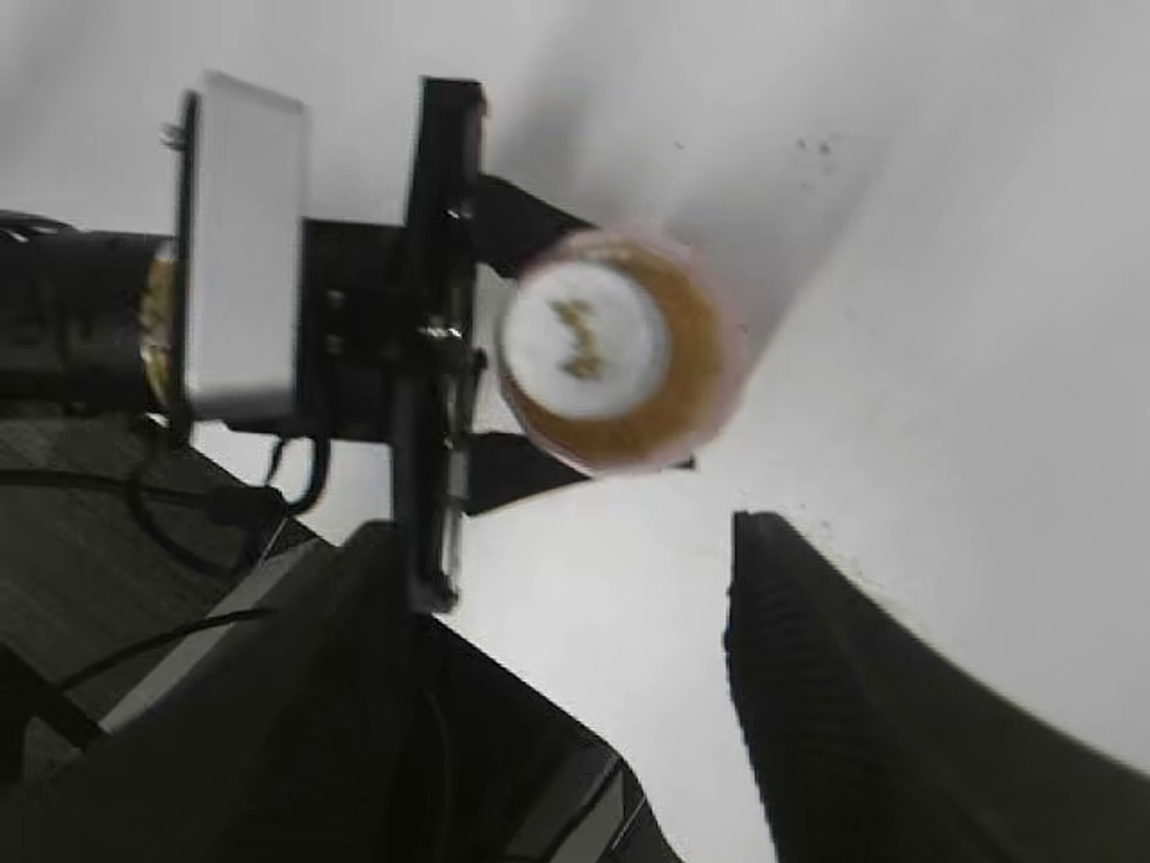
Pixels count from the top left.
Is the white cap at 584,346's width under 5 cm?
Yep.
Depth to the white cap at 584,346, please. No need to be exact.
Around 16 cm.
